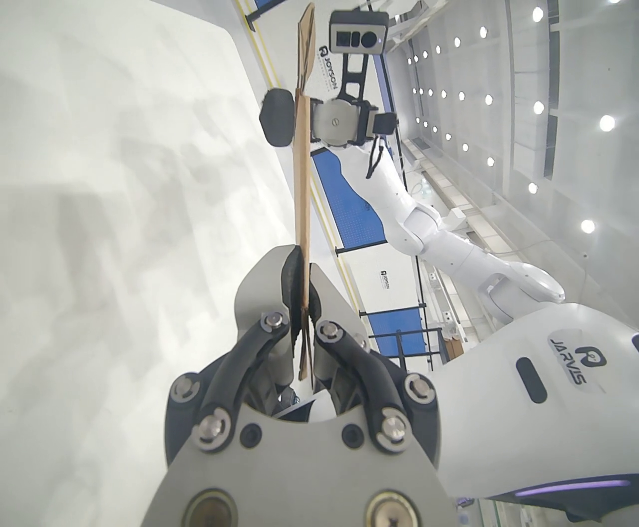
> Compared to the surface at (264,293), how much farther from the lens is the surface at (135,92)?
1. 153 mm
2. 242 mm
1
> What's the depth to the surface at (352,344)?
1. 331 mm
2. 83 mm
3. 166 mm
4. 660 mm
2
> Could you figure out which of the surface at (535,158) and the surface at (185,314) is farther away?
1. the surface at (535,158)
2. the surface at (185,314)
1
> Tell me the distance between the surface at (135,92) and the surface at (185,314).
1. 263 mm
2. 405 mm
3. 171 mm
1
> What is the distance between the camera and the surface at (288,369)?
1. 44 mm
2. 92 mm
2
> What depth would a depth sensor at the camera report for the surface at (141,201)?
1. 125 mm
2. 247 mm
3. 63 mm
2
